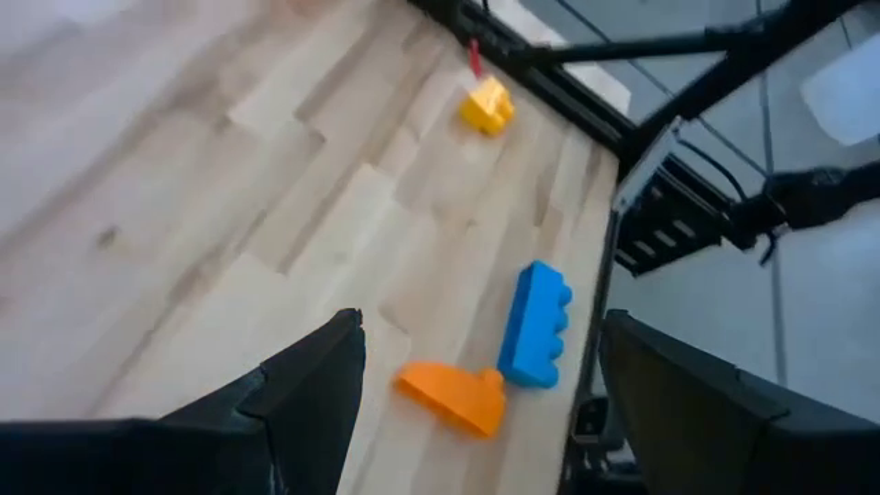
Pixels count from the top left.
If a plan requires the blue block at <536, 321> to be right of the gripper in the camera view, is that requirement met?
yes
To line up the gripper with the blue block at <536, 321>, which way, right or left, should the blue block at <536, 321> be moved in the camera's view?
left
